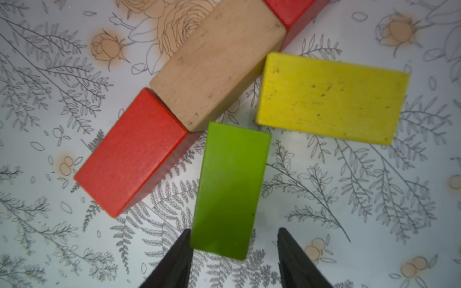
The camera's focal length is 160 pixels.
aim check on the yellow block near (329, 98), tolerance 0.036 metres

no

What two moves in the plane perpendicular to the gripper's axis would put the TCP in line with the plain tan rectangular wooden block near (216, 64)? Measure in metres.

left by 0.008 metres; up by 0.086 metres

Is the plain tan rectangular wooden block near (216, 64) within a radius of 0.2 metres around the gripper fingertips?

yes

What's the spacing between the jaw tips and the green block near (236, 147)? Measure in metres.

0.054 metres

